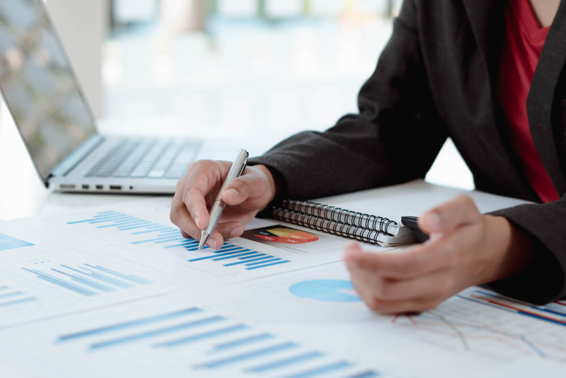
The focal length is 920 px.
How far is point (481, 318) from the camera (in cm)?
62.0
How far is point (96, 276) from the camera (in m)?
0.672
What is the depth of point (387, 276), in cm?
59.3
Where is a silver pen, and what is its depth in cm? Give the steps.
Location: (219, 202)
Edge pixels: (198, 248), (244, 149)
Apparent span = √((244 − 198)² + (248 − 149)²) = 109 px
Physical span ≈ 8.9 cm
Depth = focal length × physical span ÷ apparent span = 920 × 8.9 ÷ 109 = 75.1 cm
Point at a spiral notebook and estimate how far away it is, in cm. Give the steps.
Location: (343, 222)
Edge pixels: (273, 207), (415, 239)
Apparent span = √((415 − 273)² + (239 − 207)²) = 146 px
Physical span ≈ 12.3 cm
Depth = focal length × physical span ÷ apparent span = 920 × 12.3 ÷ 146 = 77.5 cm
